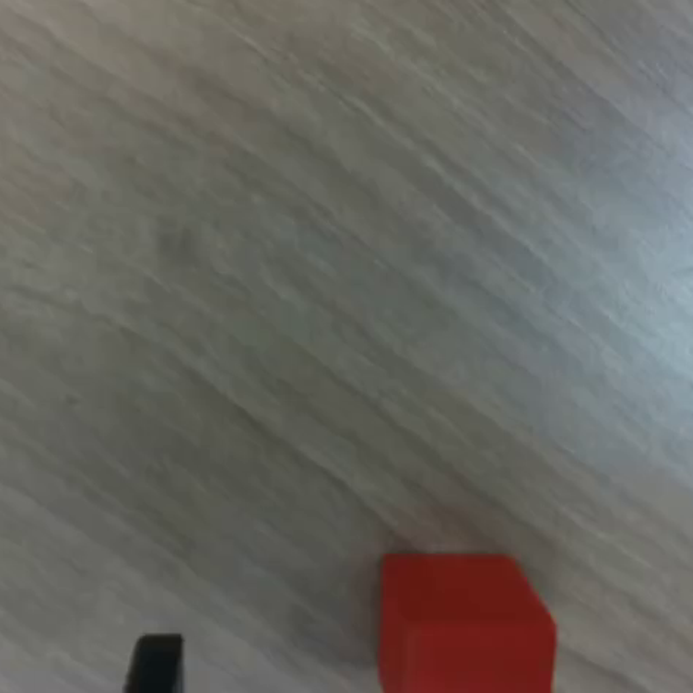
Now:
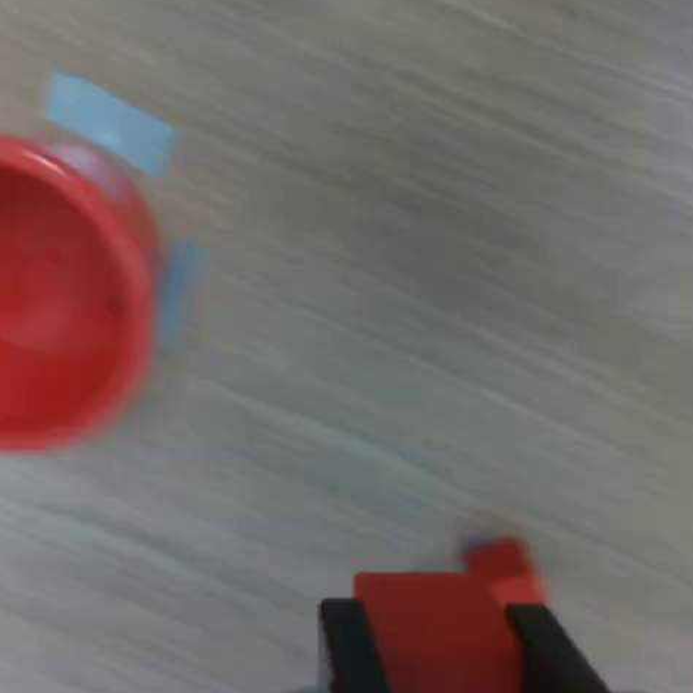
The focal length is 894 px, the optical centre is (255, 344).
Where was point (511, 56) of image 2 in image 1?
out of view
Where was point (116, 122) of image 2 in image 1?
out of view
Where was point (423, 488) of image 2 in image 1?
out of view
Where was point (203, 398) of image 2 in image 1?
out of view
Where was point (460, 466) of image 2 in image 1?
out of view
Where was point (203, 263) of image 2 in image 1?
out of view
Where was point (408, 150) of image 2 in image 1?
out of view
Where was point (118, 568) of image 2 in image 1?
out of view
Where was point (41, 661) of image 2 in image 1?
out of view
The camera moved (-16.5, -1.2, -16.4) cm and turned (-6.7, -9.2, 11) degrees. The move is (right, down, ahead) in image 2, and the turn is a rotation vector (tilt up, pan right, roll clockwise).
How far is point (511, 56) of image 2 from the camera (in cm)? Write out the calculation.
In image 1: out of view, so can't triangulate
Depth by eye ≈ 30.0 cm
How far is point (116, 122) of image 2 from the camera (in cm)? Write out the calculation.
In image 1: out of view, so can't triangulate
Depth by eye ≈ 31.5 cm
